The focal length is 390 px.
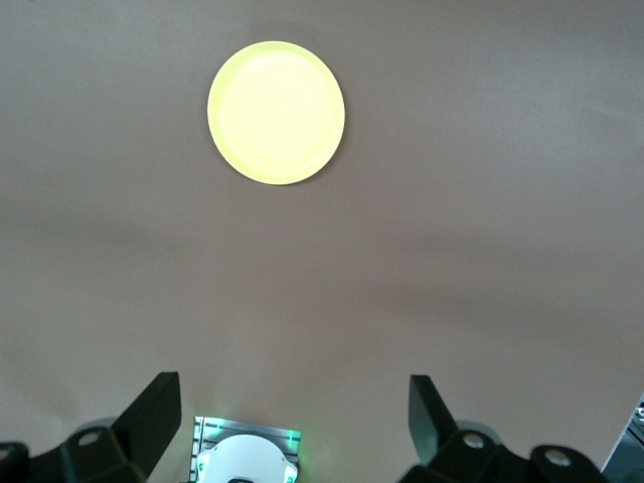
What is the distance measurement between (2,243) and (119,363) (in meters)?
0.264

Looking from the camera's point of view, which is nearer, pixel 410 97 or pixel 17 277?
pixel 410 97

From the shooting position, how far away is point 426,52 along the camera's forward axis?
1.699ft

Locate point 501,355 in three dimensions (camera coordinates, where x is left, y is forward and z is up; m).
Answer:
(-0.301, 0.658, -0.191)

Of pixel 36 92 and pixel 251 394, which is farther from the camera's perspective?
pixel 251 394

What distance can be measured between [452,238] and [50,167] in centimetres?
60.7

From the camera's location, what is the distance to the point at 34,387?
0.684 meters

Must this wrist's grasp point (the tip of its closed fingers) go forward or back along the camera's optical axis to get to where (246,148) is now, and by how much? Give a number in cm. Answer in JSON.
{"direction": "forward", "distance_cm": 38.8}

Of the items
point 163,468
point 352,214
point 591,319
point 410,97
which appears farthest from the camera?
point 163,468

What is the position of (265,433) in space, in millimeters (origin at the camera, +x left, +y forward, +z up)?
(110, 715, -351)

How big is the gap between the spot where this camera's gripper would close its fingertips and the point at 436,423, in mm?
66

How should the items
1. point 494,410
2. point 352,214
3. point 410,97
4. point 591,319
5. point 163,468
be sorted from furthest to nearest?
point 163,468, point 494,410, point 591,319, point 352,214, point 410,97

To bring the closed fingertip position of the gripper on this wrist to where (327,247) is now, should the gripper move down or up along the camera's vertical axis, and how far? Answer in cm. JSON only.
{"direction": "up", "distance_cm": 5.4}

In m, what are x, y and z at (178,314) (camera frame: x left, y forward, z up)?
(0.240, 0.638, -0.117)

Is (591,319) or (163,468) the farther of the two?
(163,468)

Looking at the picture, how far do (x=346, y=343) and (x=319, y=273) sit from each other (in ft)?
0.442

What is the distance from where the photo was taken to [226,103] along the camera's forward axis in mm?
532

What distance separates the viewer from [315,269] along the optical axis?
2.009 feet

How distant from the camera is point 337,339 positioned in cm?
65.0

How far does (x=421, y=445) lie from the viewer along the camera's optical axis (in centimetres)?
12.9

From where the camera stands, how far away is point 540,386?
67.6 centimetres

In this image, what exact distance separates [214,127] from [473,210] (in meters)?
0.393

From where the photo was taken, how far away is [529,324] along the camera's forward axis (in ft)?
2.097

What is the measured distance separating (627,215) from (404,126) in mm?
369

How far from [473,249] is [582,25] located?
0.328m

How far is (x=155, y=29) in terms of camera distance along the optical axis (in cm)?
51.1

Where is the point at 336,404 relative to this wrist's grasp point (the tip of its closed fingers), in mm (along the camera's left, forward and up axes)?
(-32, 526, -226)
